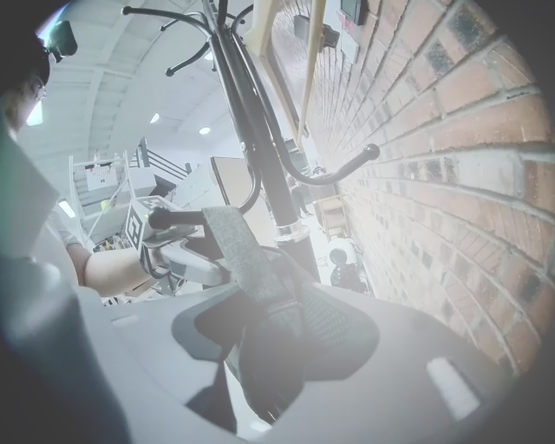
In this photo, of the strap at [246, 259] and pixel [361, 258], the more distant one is pixel [361, 258].
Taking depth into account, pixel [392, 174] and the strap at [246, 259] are 53.2 centimetres apart.
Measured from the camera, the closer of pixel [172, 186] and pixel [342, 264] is pixel [342, 264].
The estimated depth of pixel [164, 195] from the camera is 327.5 centimetres.
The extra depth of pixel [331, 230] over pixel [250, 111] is 157.9 centimetres.
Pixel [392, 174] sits 35.7 centimetres from the camera.
